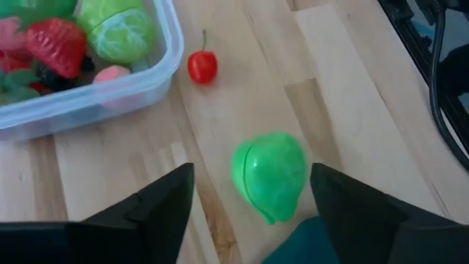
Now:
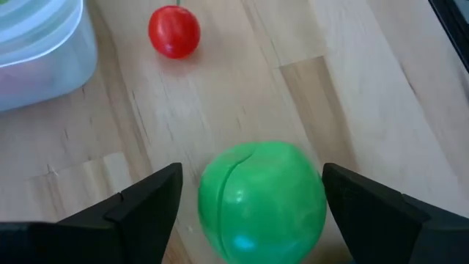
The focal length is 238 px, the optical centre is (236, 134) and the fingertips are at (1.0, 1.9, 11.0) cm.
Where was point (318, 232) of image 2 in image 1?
[302, 181]
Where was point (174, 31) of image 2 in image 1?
[205, 66]
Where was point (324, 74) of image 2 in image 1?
[316, 90]
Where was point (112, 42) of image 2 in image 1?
[175, 76]
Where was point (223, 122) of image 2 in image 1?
[245, 123]
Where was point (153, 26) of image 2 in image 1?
[190, 64]
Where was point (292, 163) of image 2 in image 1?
[285, 142]
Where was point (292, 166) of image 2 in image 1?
[285, 143]
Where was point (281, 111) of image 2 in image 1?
[284, 116]
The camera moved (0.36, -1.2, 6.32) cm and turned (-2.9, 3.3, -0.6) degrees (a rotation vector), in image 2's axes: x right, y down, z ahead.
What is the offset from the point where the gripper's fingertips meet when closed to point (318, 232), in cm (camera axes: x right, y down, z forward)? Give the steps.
Same point in image 1: (302, 181)
Lens distortion: small
With the camera's turn undone = (302, 181) rotated by (2.9, -3.3, 0.6) degrees = (287, 169)
Disparity in y = 169 - 232 = -63 px
Pixels from centre = 169 - 134 = 35 px
Depth = (focal length × move down - pixels from centre × move ahead) / disparity = (238 × (-1.2) - 35 × 6.32) / (-63) = (-285.6 - 221.2) / (-63) = -506.8 / (-63) = 8.0 cm
Right of the camera = (x - centre x) × depth / focal length = (318 - 236) × 8.0 / 238 = 2.8 cm
Down from the camera = (y - centre y) × depth / focal length = (232 - 134) × 8.0 / 238 = 3.3 cm
From the fingertips = (right, down, depth) - fingertips = (2.8, 3.3, 8.0) - (1.0, 1.9, 11.0) = (1.8, 1.4, -3.0) cm
Between the fingers? maybe
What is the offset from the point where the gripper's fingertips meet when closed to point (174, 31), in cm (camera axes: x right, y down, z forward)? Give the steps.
Same point in image 1: (205, 66)
Lens distortion: small
With the camera's turn undone = (205, 66) rotated by (2.9, -3.3, 0.6) degrees = (191, 52)
Disparity in y = 52 - 31 = 21 px
Pixels from centre = 52 - 134 = -82 px
Depth = (focal length × move down - pixels from centre × move ahead) / disparity = (238 × (-1.2) - (-82) × 6.32) / 21 = (-285.6 - (-518.24)) / 21 = 232.64 / 21 = 11.1 cm
Right of the camera = (x - centre x) × depth / focal length = (174 - 236) × 11.1 / 238 = -2.9 cm
Down from the camera = (y - centre y) × depth / focal length = (31 - 134) × 11.1 / 238 = -4.8 cm
From the fingertips = (right, down, depth) - fingertips = (-2.9, -4.8, 11.1) - (1.0, 1.9, 11.0) = (-3.9, -6.7, 0.1) cm
Between the fingers? no
